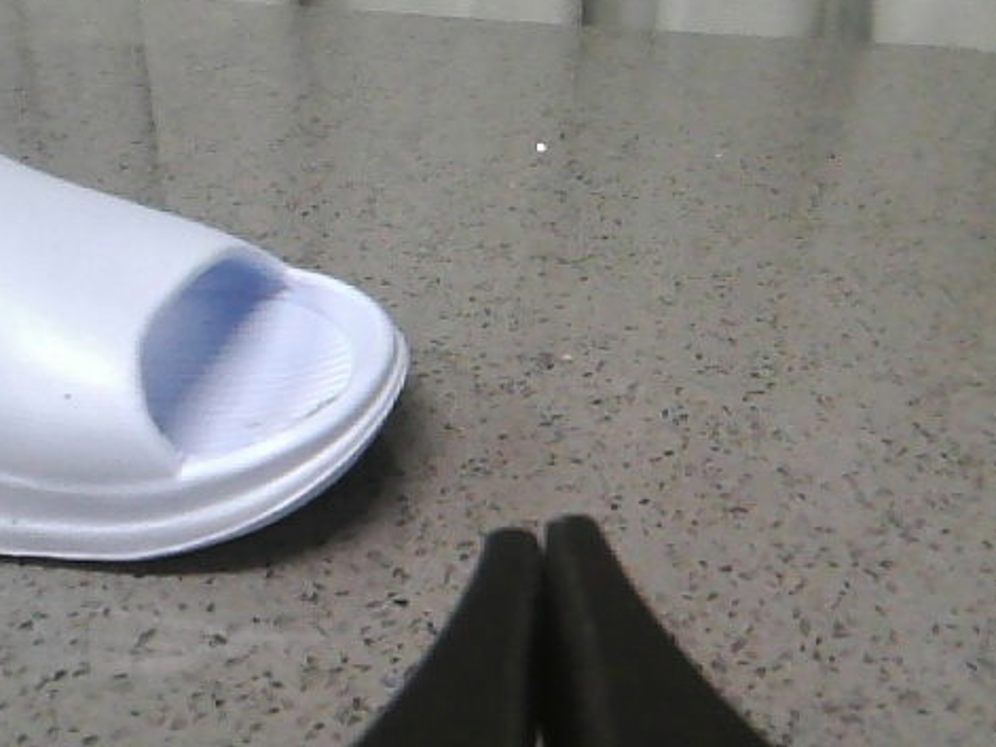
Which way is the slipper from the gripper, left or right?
left
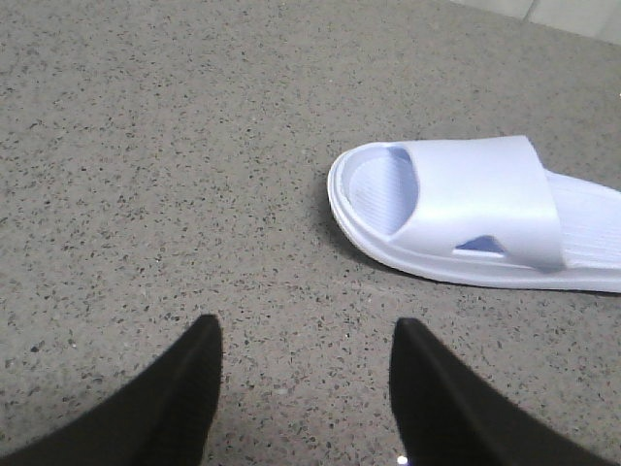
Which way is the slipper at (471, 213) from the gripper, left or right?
right
